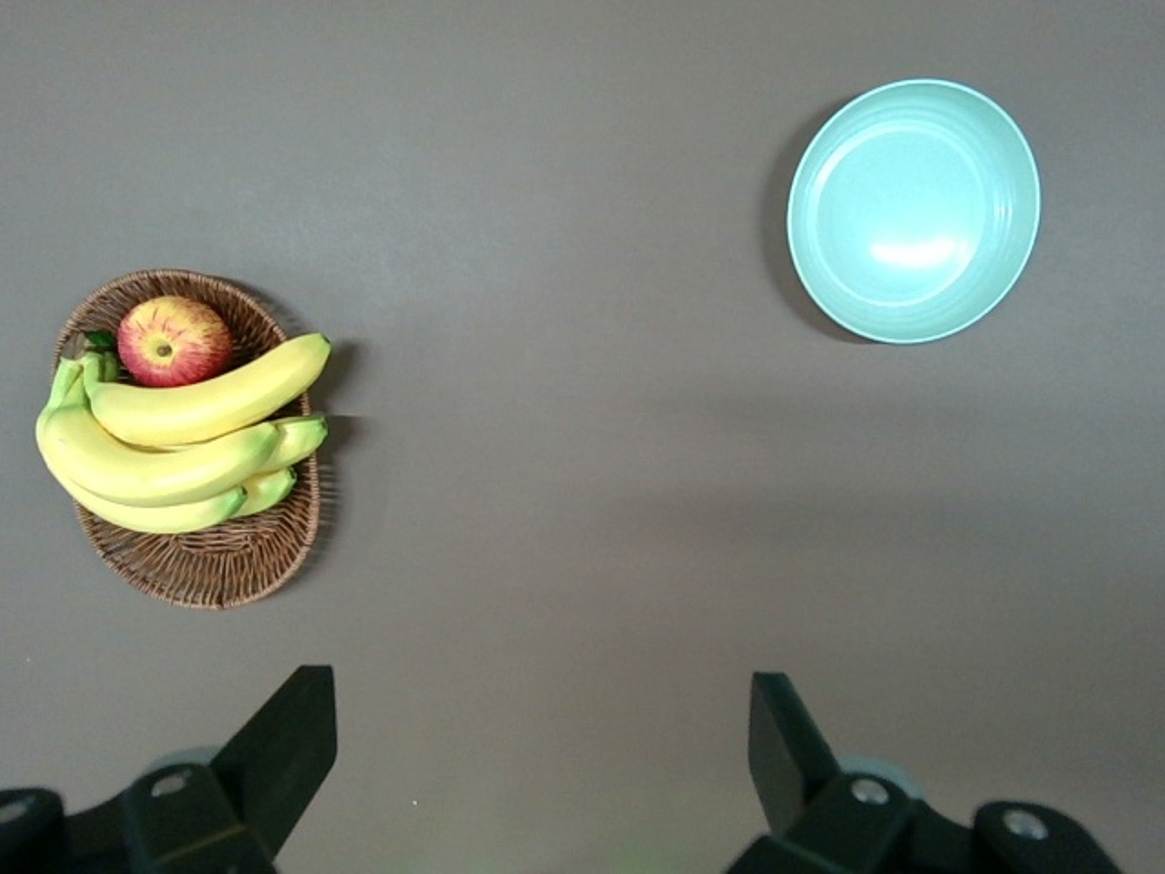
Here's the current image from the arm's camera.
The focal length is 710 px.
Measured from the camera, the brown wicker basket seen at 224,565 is 0.60 meters away.
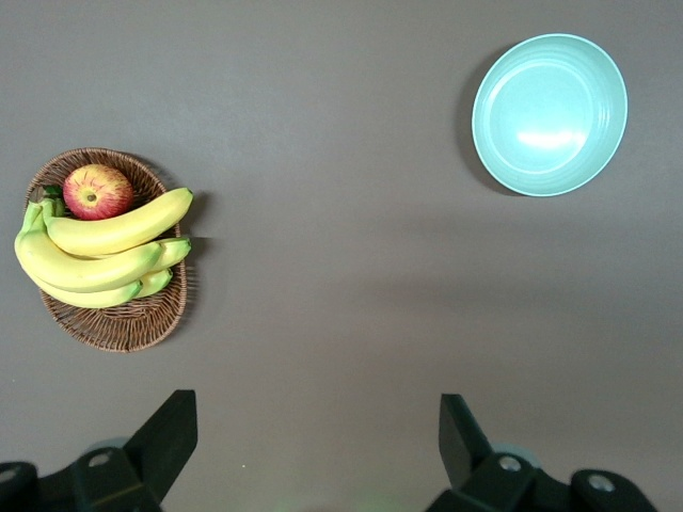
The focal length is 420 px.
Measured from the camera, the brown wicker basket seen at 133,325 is 0.59 meters away.
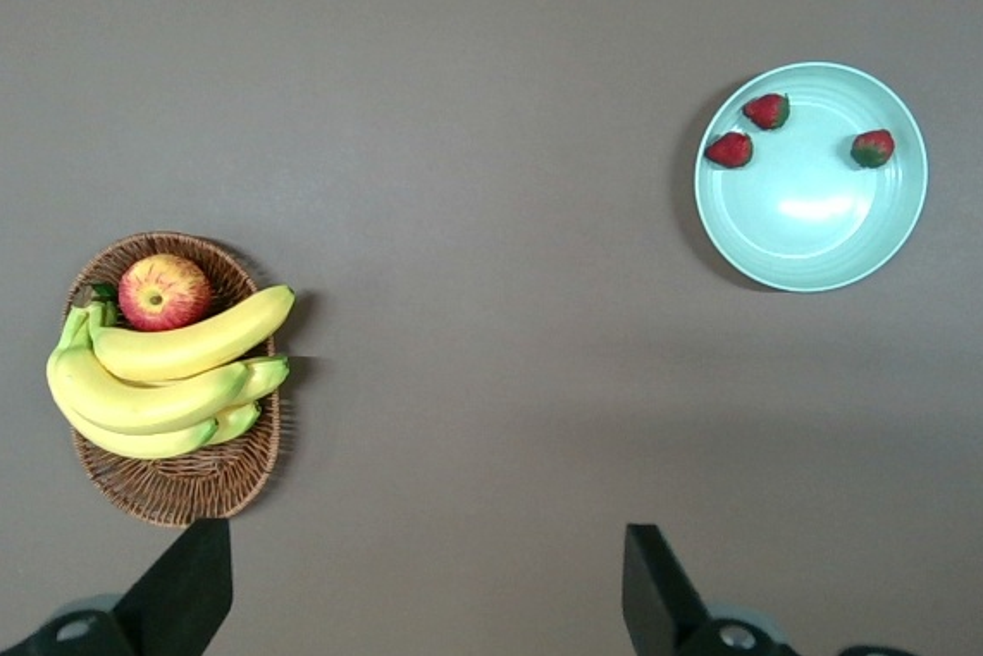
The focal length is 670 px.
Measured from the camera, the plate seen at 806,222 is 0.60 meters away.
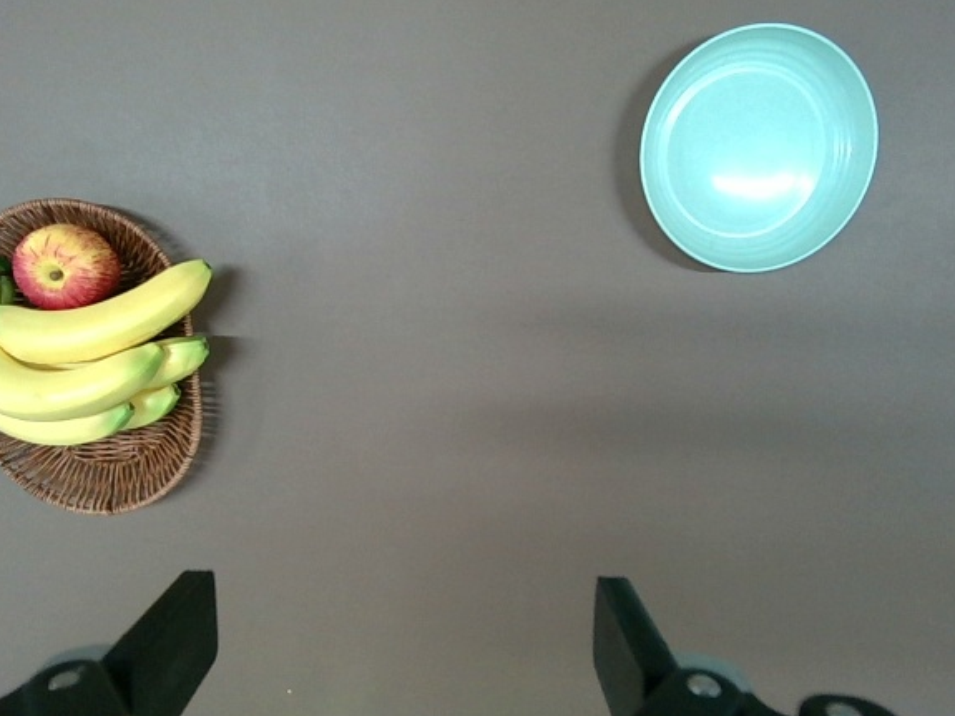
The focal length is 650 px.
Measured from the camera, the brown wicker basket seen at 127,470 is 0.59 meters away.
